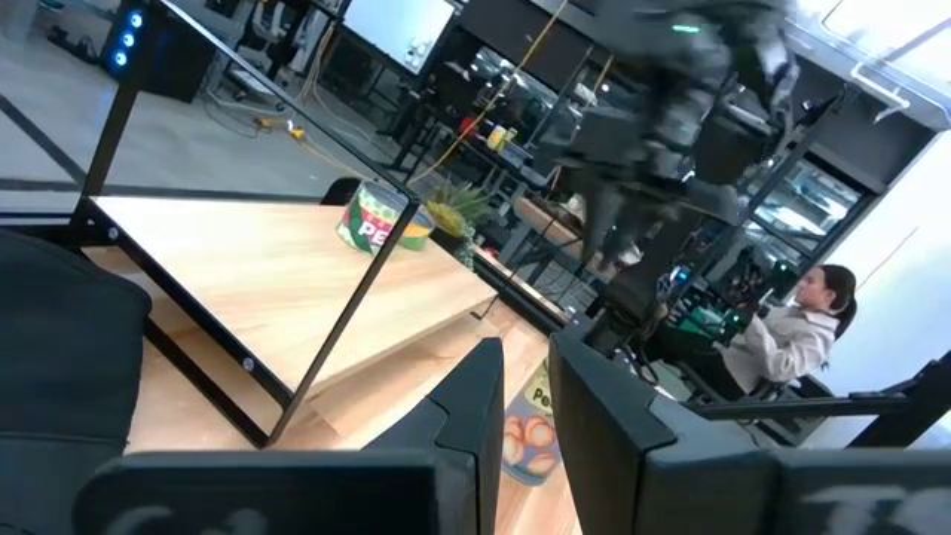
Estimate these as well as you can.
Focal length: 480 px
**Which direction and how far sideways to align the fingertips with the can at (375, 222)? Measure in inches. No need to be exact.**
5 to the left

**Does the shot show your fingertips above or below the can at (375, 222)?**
below

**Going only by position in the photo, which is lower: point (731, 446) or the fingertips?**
point (731, 446)

